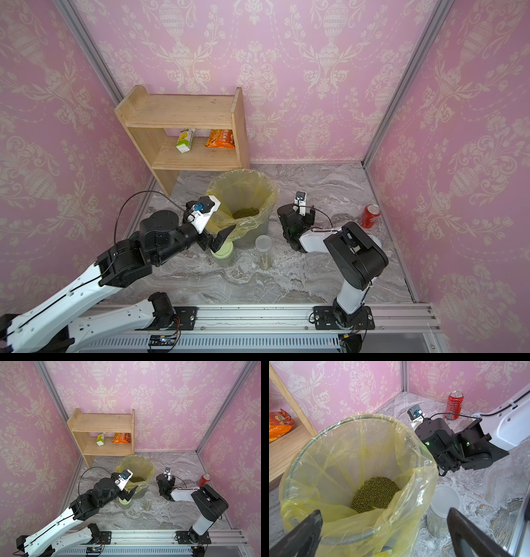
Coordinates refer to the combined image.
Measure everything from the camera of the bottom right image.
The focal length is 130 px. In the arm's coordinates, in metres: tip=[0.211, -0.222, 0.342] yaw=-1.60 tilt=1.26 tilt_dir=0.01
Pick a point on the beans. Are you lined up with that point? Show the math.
Beans: at (375, 494)
Where the gripper would land if it went straight down: (395, 541)
Error right in the image ≈ -0.075 m
Error up in the image ≈ 0.153 m
Image right, in the arm's axes = (cos(yaw), sin(yaw)) = (cos(-1.60), sin(-1.60)) = (-0.029, -1.000)
Image up, in the arm's axes = (-sin(yaw), cos(yaw)) = (1.000, -0.029)
Move = error right * image right + error up * image up = -0.075 * (-0.029, -1.000) + 0.153 * (1.000, -0.029) = (0.155, 0.071) m
New position = tip + move = (0.211, -0.222) + (0.155, 0.071) = (0.366, -0.151) m
Length of the move = sqrt(0.155^2 + 0.071^2) = 0.170 m
Lined up (within 0.02 m)? 0.170 >= 0.02, so no
